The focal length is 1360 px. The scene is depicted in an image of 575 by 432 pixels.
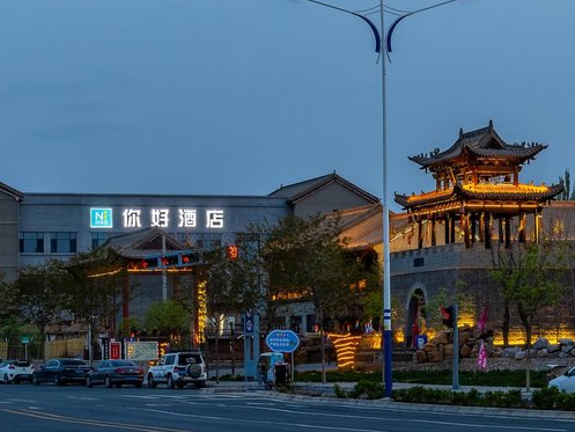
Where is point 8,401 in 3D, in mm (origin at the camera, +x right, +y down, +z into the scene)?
(-9350, 6208, 45367)

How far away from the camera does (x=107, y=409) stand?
127 feet

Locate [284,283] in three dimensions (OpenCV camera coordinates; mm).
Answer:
(-170, 3282, 66408)

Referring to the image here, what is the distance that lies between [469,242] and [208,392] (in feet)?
78.3

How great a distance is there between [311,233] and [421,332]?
951 cm

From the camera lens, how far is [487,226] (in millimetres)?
73658

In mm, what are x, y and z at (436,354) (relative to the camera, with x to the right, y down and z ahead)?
(7072, 6580, 64409)

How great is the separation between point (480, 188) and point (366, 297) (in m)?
9.41

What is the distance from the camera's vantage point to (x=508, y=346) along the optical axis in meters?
66.0

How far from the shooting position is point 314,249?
2621 inches

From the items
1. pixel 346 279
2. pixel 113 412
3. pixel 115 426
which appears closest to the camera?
pixel 115 426

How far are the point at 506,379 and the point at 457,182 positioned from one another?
24.5 m

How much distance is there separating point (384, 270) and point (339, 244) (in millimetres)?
32599

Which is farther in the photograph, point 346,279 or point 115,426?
point 346,279

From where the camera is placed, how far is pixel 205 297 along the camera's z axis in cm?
7171

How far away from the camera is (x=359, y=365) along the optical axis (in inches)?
2730

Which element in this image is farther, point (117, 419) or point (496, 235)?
point (496, 235)

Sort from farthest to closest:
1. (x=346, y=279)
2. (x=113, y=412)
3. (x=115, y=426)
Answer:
(x=346, y=279) → (x=113, y=412) → (x=115, y=426)

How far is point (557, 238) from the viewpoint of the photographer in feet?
248

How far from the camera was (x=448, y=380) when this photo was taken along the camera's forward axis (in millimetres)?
52429

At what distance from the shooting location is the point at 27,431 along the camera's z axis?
28376 millimetres

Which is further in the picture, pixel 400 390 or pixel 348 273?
pixel 348 273

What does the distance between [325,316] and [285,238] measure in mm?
9732
